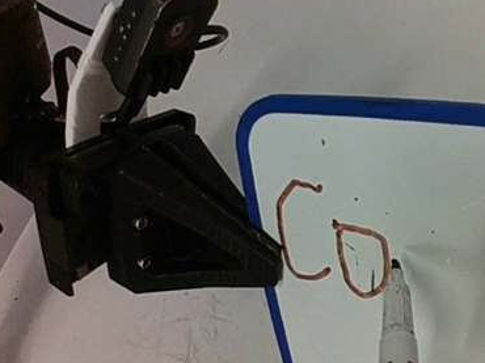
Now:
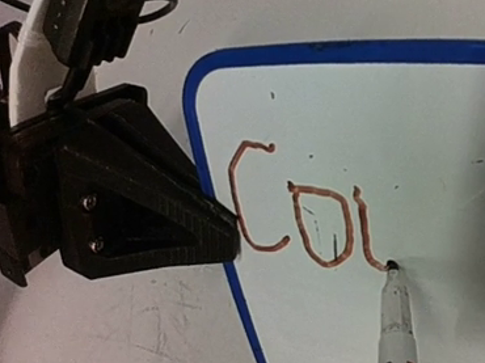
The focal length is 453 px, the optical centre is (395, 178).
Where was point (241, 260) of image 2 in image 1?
[282, 285]
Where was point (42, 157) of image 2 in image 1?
[98, 180]
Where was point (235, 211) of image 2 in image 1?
[280, 241]
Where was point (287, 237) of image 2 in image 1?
[328, 269]
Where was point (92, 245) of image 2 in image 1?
[140, 262]
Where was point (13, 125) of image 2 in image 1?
[69, 145]
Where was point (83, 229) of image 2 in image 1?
[132, 248]
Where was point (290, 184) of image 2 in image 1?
[334, 221]
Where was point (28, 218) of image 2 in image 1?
[81, 234]
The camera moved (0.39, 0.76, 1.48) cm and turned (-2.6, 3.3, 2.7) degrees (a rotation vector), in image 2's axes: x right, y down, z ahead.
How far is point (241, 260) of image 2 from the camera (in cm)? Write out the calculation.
Same point in image 1: (282, 285)
Lens distortion: too large to triangulate
Estimated depth ≈ 16.8 cm
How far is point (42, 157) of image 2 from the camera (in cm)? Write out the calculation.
Same point in image 1: (98, 180)
Lens distortion: too large to triangulate
Estimated depth ≈ 13.7 cm
